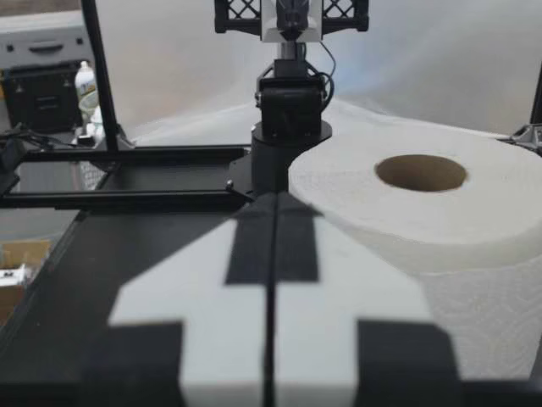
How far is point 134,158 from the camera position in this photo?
978 millimetres

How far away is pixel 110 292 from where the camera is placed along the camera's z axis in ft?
2.055

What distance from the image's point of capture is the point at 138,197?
822 millimetres

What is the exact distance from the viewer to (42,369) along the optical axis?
1.704ft

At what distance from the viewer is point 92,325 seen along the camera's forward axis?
0.576 meters
